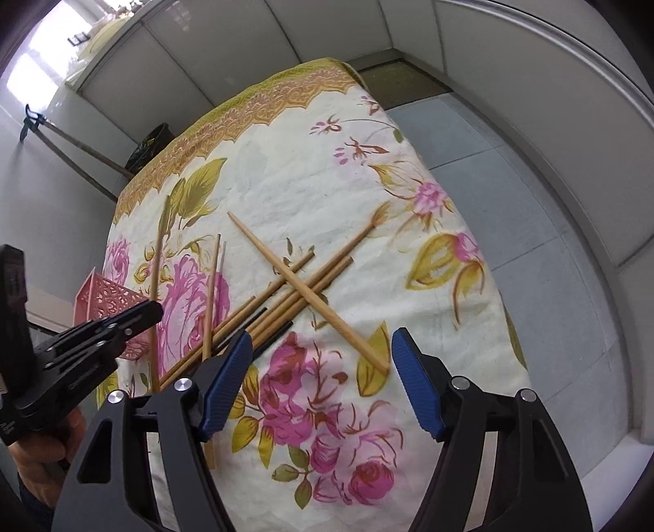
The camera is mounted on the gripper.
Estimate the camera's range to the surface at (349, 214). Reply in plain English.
Around 21.1 cm.
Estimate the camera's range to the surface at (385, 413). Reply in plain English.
Around 14.4 cm.
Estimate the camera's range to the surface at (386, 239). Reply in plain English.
Around 19.0 cm.
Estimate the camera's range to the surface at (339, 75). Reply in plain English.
Around 31.2 cm.
